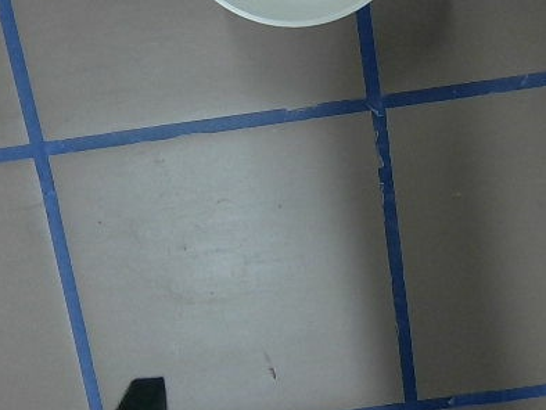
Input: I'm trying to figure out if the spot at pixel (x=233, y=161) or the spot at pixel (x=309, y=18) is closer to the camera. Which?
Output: The spot at pixel (x=309, y=18).
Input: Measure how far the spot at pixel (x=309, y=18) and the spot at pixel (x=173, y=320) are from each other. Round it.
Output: 25 cm.
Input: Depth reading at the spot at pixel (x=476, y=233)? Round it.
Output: 47 cm.
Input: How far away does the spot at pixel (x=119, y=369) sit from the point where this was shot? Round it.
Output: 50 cm.
